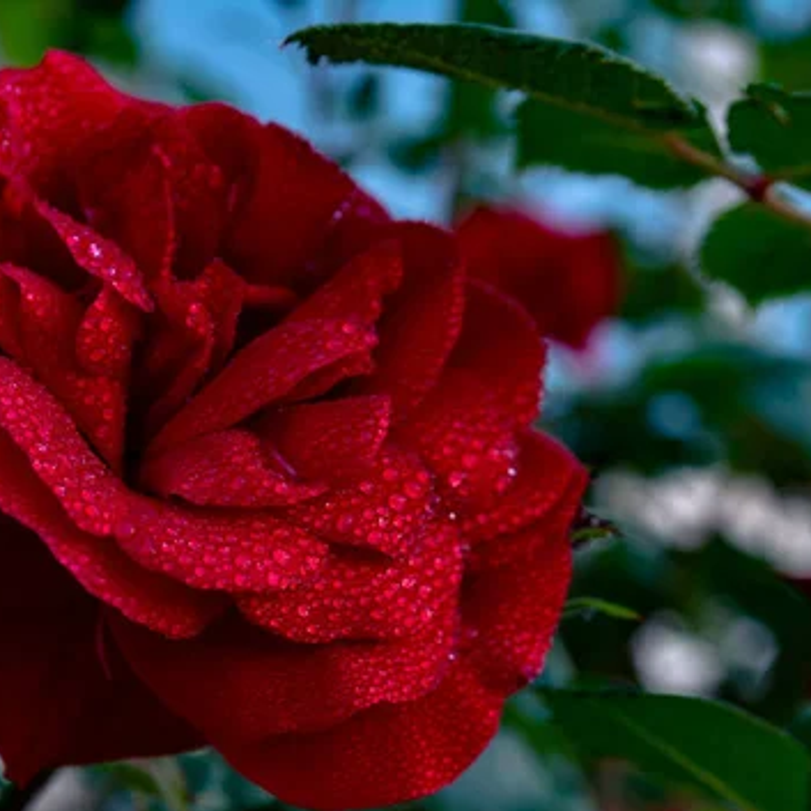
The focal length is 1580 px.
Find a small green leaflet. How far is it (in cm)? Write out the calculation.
Location: (511, 65)
Endpoints: (295, 33), (694, 106)
Apparent size = √((694 - 295)² + (106 - 33)²) = 406 px
True size ≈ 4.2 cm
Distance from the camera = focal length · true size / apparent size = 1580 · 4.2 / 406 = 16.3 cm
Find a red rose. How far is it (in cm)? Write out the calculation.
Location: (545, 269)
Endpoints: (460, 221), (614, 309)
Apparent size = √((614 - 460)² + (309 - 221)²) = 177 px
True size ≈ 4.4 cm
Distance from the camera = focal length · true size / apparent size = 1580 · 4.4 / 177 = 39.3 cm
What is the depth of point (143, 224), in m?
0.16
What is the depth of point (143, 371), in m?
0.16
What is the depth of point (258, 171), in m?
0.17
